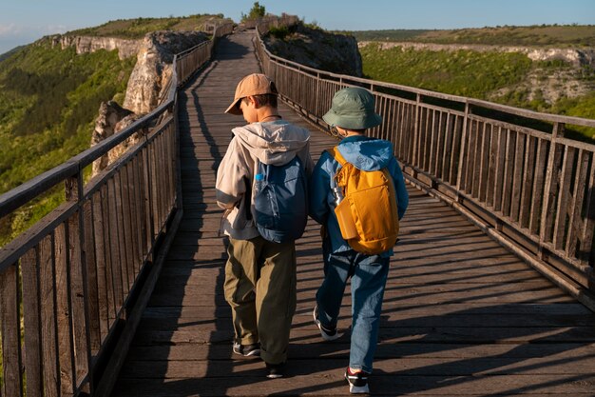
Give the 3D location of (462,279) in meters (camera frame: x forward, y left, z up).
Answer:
(5.41, -1.36, -0.66)

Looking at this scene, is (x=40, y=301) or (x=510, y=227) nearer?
(x=40, y=301)

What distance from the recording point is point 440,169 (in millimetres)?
8258

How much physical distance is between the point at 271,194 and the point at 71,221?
97 centimetres

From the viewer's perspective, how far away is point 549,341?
421 cm

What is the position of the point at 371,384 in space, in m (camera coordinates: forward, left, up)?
(3.61, -0.40, -1.02)

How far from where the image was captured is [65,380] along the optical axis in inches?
120

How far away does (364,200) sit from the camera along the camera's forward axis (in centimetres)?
324

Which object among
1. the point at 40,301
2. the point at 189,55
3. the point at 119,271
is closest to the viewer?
the point at 40,301

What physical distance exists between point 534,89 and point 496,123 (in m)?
75.0

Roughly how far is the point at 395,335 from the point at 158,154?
297cm

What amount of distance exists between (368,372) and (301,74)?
1495 cm

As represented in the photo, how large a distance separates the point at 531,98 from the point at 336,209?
7720cm

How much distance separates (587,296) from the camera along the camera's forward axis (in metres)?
4.80

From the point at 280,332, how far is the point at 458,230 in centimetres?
380

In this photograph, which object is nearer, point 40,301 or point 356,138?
point 40,301

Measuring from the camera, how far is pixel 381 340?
4.18m

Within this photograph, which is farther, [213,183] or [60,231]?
[213,183]

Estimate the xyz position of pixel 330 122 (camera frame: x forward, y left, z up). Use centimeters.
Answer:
(345, -17, 40)

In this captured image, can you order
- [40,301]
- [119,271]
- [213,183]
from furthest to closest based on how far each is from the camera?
[213,183] → [119,271] → [40,301]

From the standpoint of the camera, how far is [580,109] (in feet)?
213

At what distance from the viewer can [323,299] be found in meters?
3.93

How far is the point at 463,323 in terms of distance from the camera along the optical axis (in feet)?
14.7
